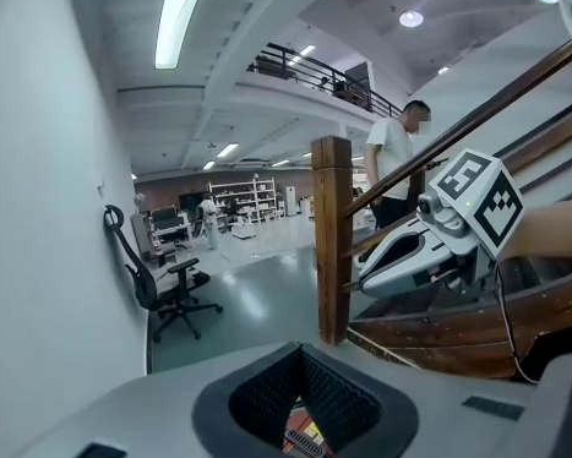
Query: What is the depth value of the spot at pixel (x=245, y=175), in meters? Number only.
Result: 5.84
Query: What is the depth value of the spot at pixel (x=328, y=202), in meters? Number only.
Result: 0.92
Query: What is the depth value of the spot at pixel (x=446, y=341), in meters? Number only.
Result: 0.60
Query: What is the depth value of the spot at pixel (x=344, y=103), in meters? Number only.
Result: 3.30
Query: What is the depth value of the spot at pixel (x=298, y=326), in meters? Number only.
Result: 1.37
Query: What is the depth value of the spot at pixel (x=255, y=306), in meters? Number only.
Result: 1.70
